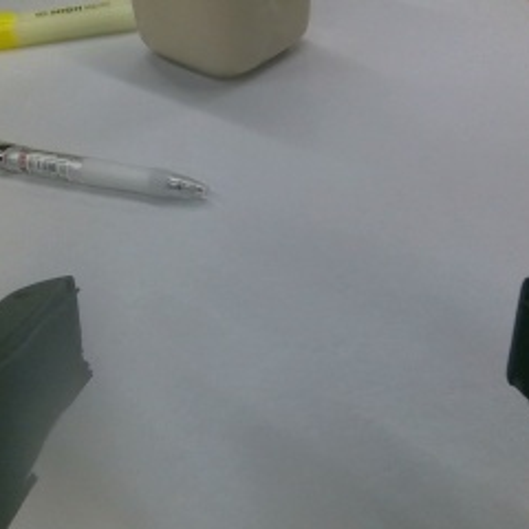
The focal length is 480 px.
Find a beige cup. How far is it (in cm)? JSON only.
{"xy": [221, 27], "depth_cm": 23.2}
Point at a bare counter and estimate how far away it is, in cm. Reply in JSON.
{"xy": [402, 221], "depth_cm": 18.4}
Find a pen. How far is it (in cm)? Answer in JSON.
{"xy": [54, 164], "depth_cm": 20.0}
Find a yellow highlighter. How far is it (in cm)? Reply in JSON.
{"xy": [36, 25], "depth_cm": 28.8}
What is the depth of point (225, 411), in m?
0.136
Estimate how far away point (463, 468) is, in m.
0.123
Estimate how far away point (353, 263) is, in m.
0.170
